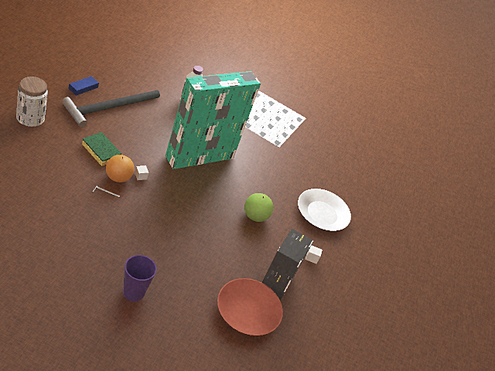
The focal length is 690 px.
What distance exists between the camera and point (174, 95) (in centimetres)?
225.8

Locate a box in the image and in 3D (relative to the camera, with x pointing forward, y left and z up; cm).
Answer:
(287, 262), at (169.8, -9.8, -19.0)

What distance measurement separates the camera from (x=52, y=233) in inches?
68.21

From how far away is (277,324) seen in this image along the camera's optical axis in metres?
1.693

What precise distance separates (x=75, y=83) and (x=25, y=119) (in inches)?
9.58

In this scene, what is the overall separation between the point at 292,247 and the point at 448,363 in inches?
20.55

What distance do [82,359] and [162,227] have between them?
448mm

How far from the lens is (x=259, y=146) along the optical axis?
2.198 meters

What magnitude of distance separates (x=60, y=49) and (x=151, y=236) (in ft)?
2.681

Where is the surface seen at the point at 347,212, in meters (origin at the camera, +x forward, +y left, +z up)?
(2.068, -0.301, -0.082)

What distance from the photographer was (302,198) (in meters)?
2.059

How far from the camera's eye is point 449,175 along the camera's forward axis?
2.375 metres

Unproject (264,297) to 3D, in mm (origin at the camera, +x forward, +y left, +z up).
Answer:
(1760, -44, -286)

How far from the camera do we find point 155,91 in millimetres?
2202

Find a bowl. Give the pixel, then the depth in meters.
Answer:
[250, 306], 1.741 meters

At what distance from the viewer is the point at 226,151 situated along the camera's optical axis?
2075 mm

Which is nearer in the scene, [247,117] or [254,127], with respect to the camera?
[247,117]

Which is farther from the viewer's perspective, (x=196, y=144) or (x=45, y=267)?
(x=196, y=144)

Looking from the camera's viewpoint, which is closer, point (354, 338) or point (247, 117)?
point (354, 338)
